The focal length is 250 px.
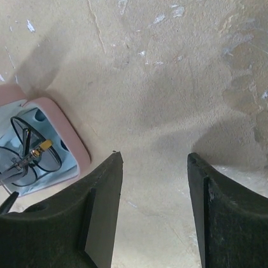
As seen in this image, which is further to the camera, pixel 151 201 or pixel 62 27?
pixel 151 201

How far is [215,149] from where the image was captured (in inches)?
5.40

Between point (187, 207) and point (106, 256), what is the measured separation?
0.081 m

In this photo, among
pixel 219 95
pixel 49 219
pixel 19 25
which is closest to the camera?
pixel 49 219

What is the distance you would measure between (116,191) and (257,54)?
0.307 ft

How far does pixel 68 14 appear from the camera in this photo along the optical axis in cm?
15.2

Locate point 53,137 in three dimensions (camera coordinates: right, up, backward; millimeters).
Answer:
(-61, -2, -197)

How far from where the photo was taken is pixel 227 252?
6.9 centimetres

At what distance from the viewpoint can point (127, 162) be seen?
0.604ft

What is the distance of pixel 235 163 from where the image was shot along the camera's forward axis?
134mm

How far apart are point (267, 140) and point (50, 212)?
10.3 centimetres

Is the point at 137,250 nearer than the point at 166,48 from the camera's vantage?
No

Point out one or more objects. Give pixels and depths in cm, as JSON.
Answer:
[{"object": "sunglasses", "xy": [22, 159], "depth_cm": 21.9}, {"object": "case", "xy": [70, 134], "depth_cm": 19.6}]

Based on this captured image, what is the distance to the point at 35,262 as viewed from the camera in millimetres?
55

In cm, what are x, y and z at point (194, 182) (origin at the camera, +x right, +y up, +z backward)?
(3.2, -2.5, -12.8)

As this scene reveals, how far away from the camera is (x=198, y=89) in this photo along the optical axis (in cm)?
12.7

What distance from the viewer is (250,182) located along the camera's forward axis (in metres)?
0.134

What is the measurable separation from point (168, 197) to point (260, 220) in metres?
0.135
